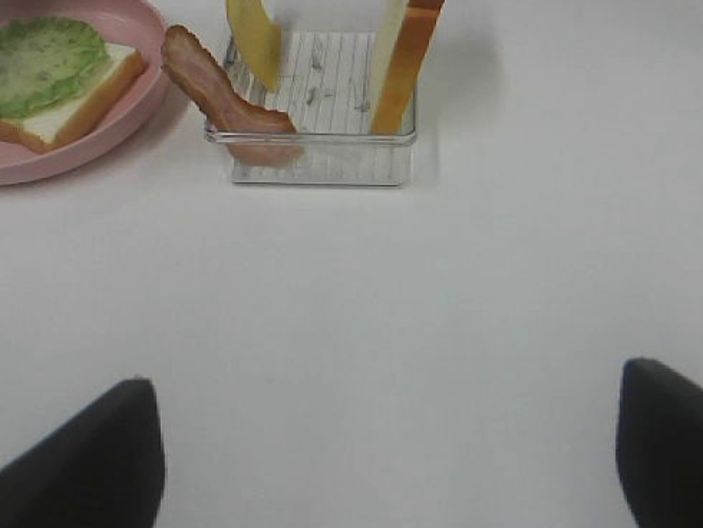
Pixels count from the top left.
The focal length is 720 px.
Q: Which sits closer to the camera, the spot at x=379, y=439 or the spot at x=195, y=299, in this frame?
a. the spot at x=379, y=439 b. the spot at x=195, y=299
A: a
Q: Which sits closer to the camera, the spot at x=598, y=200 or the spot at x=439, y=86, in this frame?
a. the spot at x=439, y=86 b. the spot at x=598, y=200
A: b
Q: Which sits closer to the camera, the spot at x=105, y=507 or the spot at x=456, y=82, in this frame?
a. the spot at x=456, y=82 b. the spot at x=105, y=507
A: b
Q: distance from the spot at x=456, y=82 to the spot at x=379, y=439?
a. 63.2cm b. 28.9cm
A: b
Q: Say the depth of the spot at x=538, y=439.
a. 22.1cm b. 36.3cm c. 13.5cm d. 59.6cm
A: b
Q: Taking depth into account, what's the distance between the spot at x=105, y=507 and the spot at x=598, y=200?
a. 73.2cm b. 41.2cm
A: b
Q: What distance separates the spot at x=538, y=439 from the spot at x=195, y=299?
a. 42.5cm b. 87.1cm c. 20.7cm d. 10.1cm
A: c
